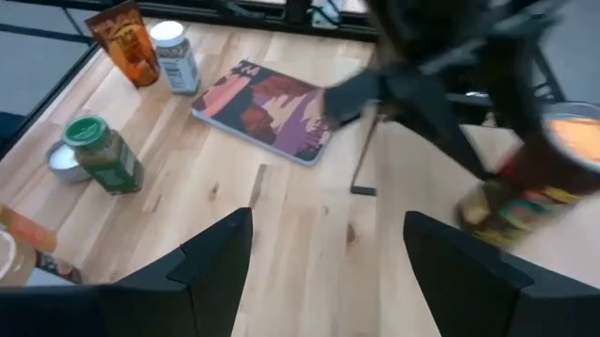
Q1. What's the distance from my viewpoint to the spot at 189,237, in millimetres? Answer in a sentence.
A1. The spot at 189,237 sits about 376 mm away.

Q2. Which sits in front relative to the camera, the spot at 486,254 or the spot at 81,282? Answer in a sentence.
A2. The nearer one is the spot at 486,254.

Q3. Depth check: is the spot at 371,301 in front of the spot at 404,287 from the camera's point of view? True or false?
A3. False

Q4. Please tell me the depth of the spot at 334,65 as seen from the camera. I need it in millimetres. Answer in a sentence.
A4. The spot at 334,65 sits about 568 mm away.

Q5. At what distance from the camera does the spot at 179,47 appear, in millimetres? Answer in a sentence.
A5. It's roughly 445 mm from the lens.

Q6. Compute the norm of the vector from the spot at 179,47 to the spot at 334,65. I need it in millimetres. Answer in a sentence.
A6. That's roughly 270 mm.

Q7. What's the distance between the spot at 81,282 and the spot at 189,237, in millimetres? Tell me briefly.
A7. About 118 mm, straight-line.

